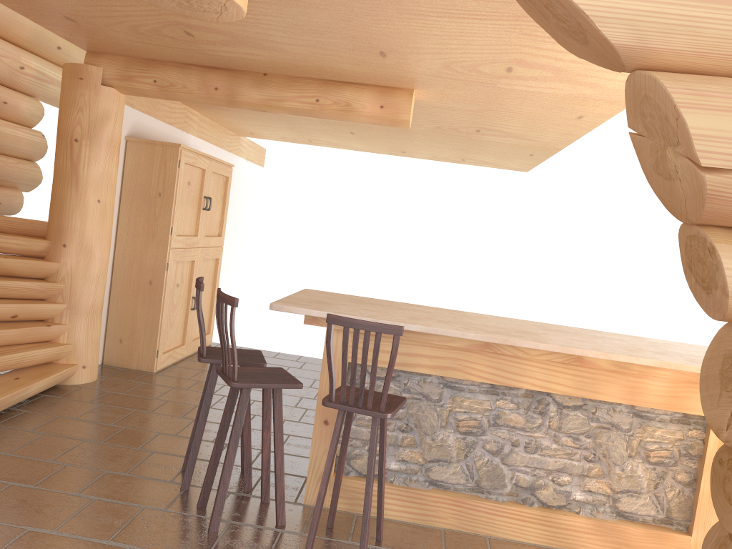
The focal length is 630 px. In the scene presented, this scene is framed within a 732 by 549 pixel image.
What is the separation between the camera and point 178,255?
22.4ft

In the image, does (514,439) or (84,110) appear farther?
(84,110)

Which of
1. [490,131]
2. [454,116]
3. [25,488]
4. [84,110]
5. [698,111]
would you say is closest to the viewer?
[698,111]

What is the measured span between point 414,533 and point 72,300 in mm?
3827

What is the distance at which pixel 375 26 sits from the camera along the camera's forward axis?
155 inches

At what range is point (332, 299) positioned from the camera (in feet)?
14.7

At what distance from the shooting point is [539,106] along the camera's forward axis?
5.50 meters

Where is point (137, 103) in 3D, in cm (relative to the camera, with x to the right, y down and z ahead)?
(-242, -181, 671)

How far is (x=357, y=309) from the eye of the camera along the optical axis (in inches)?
161

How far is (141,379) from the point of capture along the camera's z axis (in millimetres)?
6336

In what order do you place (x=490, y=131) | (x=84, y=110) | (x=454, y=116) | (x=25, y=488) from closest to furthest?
(x=25, y=488) → (x=84, y=110) → (x=454, y=116) → (x=490, y=131)

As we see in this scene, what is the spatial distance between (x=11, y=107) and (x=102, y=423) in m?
3.65

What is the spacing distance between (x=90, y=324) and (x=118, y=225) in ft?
3.88

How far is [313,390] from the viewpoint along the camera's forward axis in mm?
6820

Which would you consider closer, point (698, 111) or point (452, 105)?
point (698, 111)

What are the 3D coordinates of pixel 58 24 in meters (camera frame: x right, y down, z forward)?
(-2.39, -1.94, 4.93)

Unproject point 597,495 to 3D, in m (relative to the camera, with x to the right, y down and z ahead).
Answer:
(1.44, 1.37, 3.94)

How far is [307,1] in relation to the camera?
12.1 feet

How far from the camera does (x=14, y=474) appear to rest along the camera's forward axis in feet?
12.8

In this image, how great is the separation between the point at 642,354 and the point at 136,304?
195 inches

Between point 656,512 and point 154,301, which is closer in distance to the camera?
point 656,512

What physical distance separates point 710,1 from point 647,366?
7.38ft

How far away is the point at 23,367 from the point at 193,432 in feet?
7.31
